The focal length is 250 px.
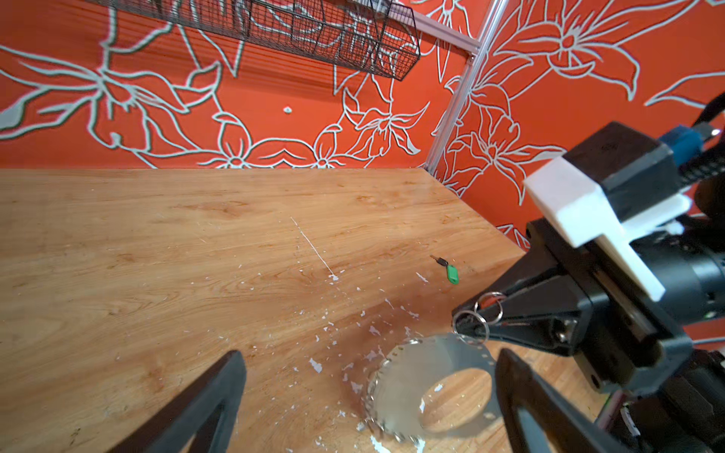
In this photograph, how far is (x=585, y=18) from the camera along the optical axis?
2.058 feet

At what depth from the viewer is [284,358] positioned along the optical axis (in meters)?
0.317

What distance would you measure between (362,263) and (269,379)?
23.7 centimetres

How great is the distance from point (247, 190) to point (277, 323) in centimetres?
31.8

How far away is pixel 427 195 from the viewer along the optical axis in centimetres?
79.6

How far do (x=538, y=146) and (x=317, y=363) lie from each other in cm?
78.9

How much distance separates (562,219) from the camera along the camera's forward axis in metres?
0.114

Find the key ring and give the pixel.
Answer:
[457,326]

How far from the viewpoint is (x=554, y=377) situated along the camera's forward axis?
0.402m

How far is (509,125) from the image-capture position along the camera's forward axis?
2.616 ft

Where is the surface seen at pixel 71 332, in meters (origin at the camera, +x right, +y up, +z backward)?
(-0.323, -0.116, -0.278)

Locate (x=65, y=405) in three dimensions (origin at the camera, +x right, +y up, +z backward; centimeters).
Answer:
(-27.9, -16.1, -23.5)

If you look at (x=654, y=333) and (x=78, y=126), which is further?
(x=78, y=126)

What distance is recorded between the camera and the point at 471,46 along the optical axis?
0.790 meters

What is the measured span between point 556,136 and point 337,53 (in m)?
0.620

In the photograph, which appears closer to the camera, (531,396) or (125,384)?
(531,396)

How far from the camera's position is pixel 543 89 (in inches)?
28.20

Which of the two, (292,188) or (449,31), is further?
(449,31)
